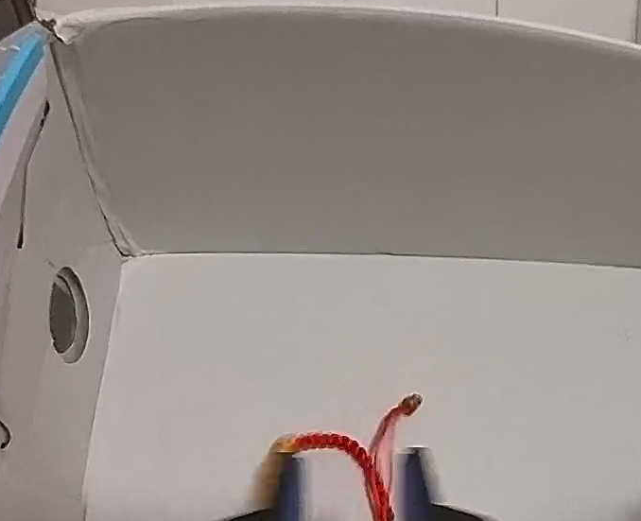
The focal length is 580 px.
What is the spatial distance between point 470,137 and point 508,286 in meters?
0.079

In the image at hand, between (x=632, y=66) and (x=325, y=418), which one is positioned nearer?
(x=632, y=66)

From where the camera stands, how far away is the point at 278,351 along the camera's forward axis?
0.748 feet

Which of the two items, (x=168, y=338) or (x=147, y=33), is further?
(x=168, y=338)

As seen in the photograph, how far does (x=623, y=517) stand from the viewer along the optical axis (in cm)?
18.8

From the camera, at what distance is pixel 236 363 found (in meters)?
0.224

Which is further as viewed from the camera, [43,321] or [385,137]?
[385,137]

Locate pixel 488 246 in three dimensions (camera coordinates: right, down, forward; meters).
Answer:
(0.075, -0.007, 0.253)

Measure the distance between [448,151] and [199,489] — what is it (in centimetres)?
15.3

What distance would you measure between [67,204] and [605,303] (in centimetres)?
23.4

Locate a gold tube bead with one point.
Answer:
[271, 475]

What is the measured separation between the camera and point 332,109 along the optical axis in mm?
196

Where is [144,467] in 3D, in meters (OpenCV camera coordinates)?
(-0.066, 0.074, 0.197)

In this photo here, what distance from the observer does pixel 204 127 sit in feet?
0.656

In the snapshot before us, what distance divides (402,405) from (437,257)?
75 mm

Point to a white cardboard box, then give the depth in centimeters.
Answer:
[401, 167], 21.7 centimeters

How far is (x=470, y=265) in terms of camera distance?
0.258m

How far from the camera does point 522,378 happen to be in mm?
224

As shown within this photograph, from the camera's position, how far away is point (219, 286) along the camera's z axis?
0.246 m
